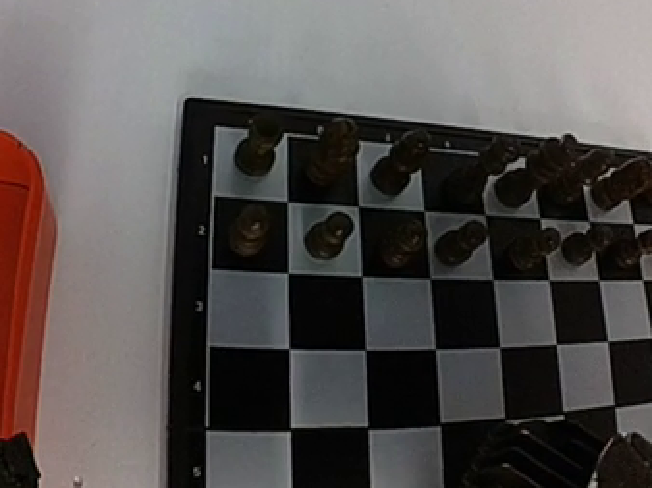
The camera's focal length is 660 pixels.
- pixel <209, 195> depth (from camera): 0.272 m
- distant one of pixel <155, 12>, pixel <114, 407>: Pixel <155, 12>
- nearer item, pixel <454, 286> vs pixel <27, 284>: Pixel <27, 284>
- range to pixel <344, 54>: 0.332 m
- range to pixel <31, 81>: 0.280 m
